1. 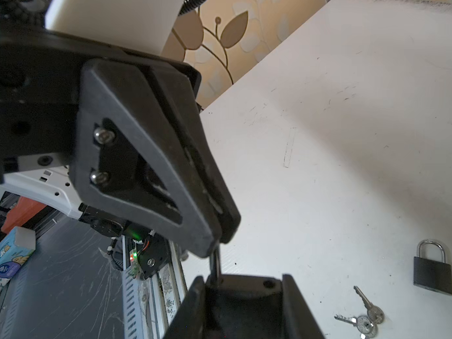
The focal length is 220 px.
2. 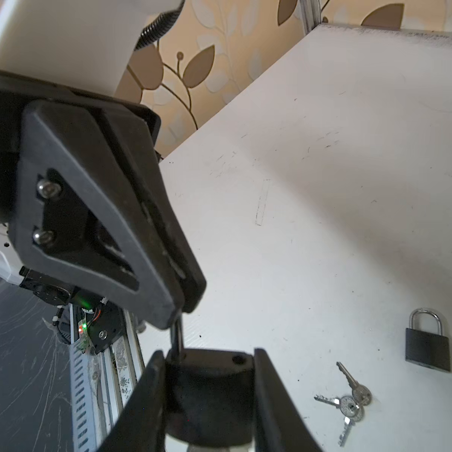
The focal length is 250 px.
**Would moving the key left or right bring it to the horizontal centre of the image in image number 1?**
left

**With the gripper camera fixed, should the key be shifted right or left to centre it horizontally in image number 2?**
left

